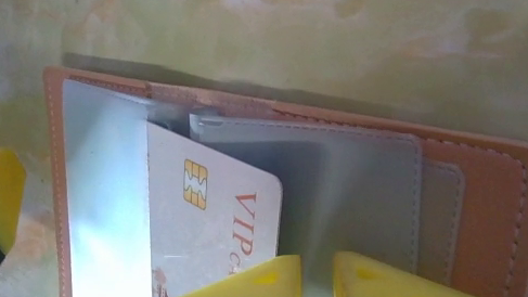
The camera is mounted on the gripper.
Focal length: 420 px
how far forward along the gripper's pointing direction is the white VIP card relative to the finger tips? 2.5 cm
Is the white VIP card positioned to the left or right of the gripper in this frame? Left
